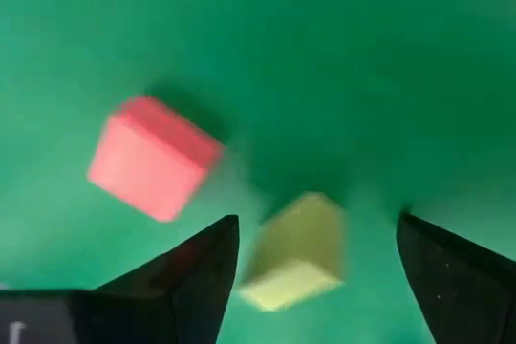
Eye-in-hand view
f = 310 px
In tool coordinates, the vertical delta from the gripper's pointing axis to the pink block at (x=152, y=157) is 3 centimetres up.
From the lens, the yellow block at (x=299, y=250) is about 9 centimetres away.
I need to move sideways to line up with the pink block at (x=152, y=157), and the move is 5 centimetres to the left.
